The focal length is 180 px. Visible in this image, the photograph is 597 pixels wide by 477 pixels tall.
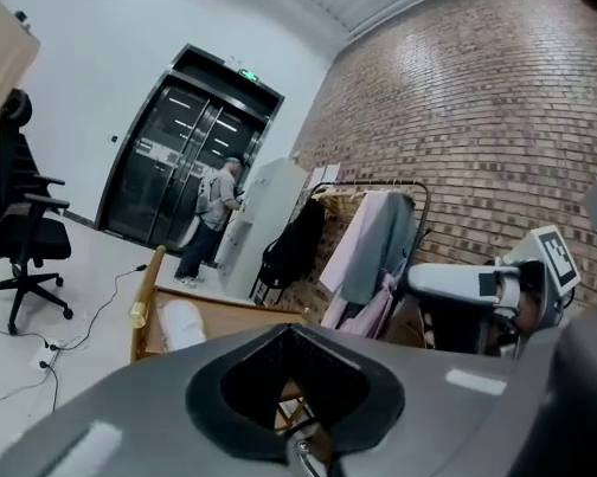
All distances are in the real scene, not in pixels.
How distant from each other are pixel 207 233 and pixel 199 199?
0.388 meters

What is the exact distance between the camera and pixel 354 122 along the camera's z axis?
1810 mm

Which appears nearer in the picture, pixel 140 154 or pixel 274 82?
pixel 140 154

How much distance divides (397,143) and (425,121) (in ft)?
0.967

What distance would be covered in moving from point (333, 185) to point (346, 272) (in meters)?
0.939

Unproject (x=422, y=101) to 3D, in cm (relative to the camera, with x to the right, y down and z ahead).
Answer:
(107.4, -116.2, 115.2)

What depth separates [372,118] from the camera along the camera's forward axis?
159.5 cm

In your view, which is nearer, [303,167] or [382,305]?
[382,305]

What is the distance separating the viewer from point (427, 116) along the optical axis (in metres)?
1.101

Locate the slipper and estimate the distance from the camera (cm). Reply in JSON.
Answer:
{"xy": [183, 326], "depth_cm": 33.9}

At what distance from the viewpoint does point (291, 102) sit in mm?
2792

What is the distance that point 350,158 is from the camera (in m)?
1.701

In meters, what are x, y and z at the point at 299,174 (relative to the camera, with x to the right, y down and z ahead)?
(0.014, -0.799, 2.165)

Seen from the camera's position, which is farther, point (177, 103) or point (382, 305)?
point (177, 103)

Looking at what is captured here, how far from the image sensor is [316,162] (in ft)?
7.124

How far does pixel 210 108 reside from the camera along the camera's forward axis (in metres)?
2.290

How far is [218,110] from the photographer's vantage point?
2.368m

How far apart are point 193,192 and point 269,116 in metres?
1.813
